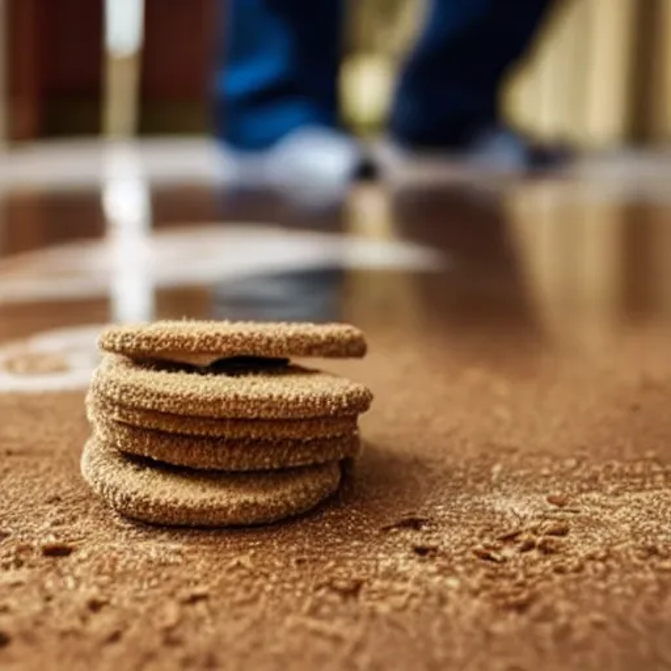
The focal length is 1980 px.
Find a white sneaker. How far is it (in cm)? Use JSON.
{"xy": [296, 165], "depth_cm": 315.4}
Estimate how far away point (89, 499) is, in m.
0.775
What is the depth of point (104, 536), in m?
0.729
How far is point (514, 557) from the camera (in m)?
0.712
